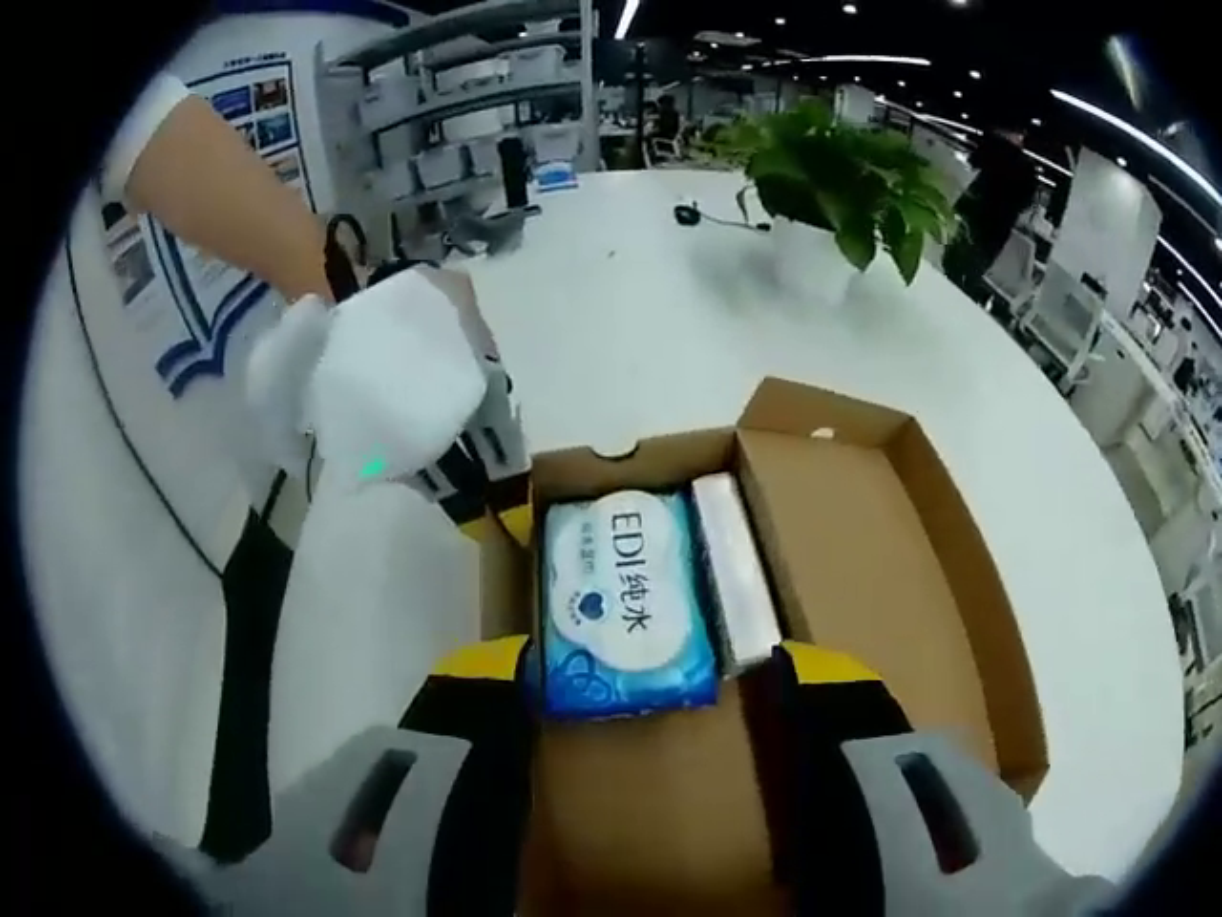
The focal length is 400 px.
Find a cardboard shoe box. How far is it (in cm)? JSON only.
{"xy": [646, 810], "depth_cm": 17.7}
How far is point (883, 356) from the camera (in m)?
0.468
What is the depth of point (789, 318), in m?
0.517
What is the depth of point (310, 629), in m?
0.240
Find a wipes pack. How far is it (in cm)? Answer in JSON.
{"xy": [625, 639], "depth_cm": 19.6}
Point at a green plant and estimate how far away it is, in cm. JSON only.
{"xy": [854, 182], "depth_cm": 35.5}
